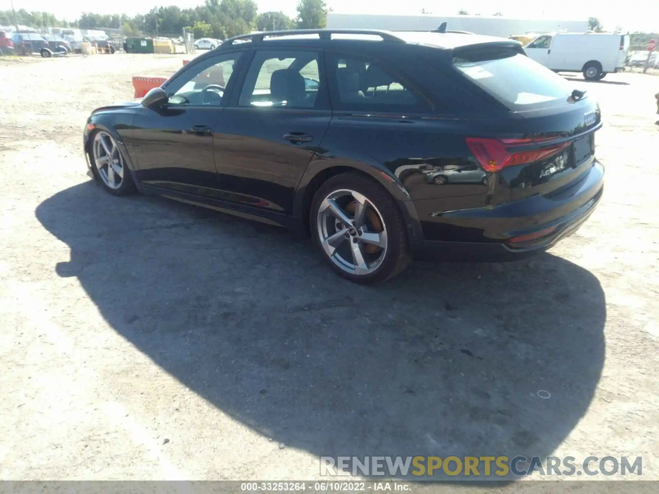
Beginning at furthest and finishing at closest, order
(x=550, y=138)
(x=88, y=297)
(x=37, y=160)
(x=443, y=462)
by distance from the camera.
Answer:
(x=37, y=160) → (x=88, y=297) → (x=550, y=138) → (x=443, y=462)

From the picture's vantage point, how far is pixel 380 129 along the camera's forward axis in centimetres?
350

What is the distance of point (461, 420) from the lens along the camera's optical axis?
8.52ft

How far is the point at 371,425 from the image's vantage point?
2574 mm

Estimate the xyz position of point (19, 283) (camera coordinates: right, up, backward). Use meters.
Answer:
(-2.30, -0.27, -3.92)

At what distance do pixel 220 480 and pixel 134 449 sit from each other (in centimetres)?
47

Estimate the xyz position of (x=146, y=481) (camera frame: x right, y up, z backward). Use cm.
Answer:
(-79, -101, -229)

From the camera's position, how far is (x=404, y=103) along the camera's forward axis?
3.48 m

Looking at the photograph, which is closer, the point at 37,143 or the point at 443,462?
the point at 443,462

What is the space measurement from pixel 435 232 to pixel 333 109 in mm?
1172

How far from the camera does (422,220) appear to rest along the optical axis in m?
3.42

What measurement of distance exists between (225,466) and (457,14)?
168 ft

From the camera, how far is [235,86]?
14.7 ft

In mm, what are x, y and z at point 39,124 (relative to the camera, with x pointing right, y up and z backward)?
(-5118, 2170, -9320)

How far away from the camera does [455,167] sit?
126 inches

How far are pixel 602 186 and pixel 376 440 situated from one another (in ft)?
8.49

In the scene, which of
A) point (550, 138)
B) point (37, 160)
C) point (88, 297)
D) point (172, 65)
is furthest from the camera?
point (172, 65)

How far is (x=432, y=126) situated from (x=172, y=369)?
83.7 inches

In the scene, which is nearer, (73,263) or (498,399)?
(498,399)

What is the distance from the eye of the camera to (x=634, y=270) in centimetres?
412

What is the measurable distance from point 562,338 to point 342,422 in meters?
1.53

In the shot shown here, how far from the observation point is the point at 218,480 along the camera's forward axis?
90.4 inches
